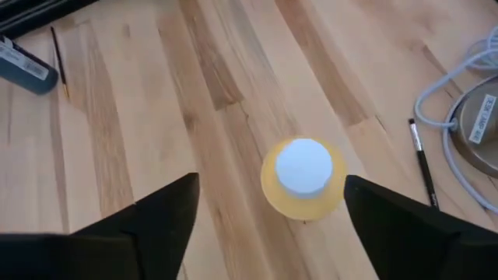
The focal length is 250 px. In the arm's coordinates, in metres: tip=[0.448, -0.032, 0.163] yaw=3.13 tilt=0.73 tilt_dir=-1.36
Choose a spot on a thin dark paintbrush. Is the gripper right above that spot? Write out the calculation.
Thin dark paintbrush: pixel (422, 163)
Going straight down, the gripper lands at: (280, 195)
Offset right in the picture ≈ 0.136 m
Offset up in the picture ≈ 0.049 m
Picture right, in the arm's axes = (cos(yaw), sin(yaw)) = (cos(3.13), sin(3.13)) = (-1.000, 0.012)
Picture up, in the arm's axes = (-sin(yaw), cos(yaw)) = (-0.012, -1.000)
Move = offset right × picture right + offset up × picture up = 0.136 × (-1.000, 0.012) + 0.049 × (-0.012, -1.000) = (-0.137, -0.047) m
New position = tip + move = (0.448, -0.032) + (-0.137, -0.047) = (0.311, -0.079) m
Length of the move = √((-0.137)² + (-0.047)²) = 0.145 m
Lined up (within 0.02 m)? 0.145 ≥ 0.02, so no
